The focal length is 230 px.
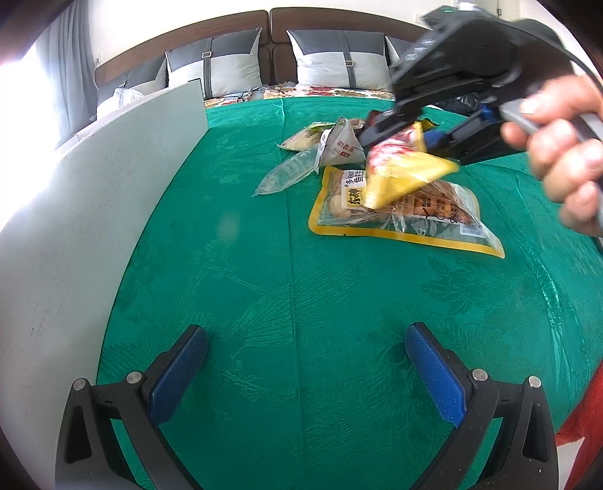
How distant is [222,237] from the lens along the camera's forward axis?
0.527 ft

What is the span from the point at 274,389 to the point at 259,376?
0.40 inches

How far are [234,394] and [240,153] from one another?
0.837 feet

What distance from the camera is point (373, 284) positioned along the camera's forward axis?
132mm

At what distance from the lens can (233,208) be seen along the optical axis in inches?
7.17

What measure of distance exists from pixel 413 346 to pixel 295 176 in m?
0.165

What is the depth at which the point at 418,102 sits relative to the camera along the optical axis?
117 millimetres

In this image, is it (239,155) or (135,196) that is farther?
(239,155)

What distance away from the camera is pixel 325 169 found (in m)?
0.200

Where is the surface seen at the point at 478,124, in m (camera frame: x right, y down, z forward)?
(0.114, -0.088, 0.101)

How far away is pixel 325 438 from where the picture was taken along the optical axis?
3.15 inches

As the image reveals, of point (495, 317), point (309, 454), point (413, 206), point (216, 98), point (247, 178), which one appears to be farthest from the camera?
point (216, 98)

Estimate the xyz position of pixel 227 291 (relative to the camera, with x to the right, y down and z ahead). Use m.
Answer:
(-0.046, 0.019, 0.131)

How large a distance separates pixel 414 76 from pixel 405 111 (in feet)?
0.099

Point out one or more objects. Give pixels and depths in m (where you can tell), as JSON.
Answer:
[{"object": "green-covered bed", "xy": [301, 294], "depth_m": 0.129}, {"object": "grey upright board", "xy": [94, 196]}]

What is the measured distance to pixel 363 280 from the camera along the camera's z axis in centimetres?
13.4

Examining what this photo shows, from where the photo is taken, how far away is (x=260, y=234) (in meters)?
0.161

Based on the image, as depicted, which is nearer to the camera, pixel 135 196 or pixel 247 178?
pixel 135 196
